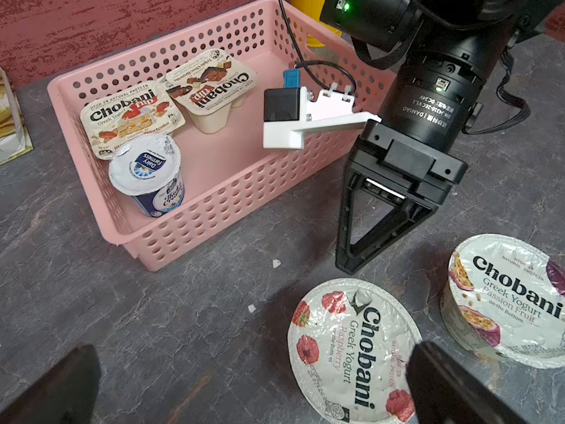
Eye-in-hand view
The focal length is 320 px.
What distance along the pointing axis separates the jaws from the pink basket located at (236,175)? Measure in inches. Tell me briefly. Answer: 8.1in.
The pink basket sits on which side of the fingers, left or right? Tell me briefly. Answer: It's left for the pink basket.
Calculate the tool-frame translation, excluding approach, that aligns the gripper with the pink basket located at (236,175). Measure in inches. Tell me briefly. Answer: It's 0.6in left and 1.9in down.
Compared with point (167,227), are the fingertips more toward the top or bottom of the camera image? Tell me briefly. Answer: The fingertips are closer to the bottom edge than point (167,227).
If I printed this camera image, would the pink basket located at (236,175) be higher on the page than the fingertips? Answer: Yes.
